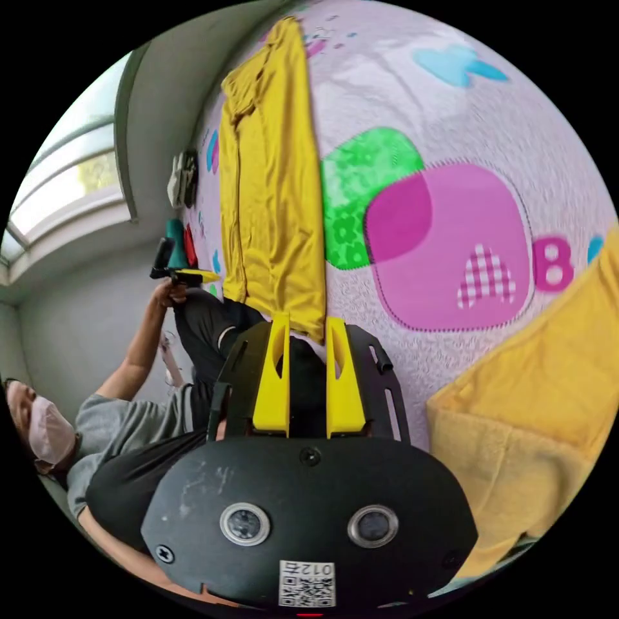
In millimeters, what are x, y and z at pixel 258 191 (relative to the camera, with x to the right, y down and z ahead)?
(-82, -192, 237)

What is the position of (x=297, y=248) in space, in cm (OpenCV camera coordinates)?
(-1.7, -8.4, 21.9)

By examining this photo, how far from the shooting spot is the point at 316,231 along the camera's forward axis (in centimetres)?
18.8

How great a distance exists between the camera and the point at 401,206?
124 mm

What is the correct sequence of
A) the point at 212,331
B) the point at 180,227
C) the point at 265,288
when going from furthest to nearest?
the point at 180,227 → the point at 212,331 → the point at 265,288

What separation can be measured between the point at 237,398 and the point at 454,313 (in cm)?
15.8

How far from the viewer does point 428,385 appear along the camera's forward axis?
0.491 ft

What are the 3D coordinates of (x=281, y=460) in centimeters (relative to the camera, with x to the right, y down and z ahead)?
(-0.9, 4.2, 4.2)

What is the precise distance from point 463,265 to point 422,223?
0.046 m

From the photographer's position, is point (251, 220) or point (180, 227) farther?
point (180, 227)

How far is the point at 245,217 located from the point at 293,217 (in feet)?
0.460

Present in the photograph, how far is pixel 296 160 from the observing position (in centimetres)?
17.2

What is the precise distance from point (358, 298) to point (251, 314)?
28.2 centimetres

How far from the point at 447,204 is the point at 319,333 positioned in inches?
7.75

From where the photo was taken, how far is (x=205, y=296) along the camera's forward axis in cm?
52.5

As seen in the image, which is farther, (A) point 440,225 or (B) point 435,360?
(B) point 435,360

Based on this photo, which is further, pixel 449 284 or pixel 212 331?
pixel 212 331

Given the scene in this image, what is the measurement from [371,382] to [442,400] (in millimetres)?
100

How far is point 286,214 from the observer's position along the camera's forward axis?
0.694ft

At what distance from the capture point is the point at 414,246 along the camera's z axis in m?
0.129

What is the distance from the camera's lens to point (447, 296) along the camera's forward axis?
0.119 meters

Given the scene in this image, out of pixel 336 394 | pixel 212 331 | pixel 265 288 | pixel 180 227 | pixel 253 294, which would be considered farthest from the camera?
pixel 180 227

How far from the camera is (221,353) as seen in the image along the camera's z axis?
440mm
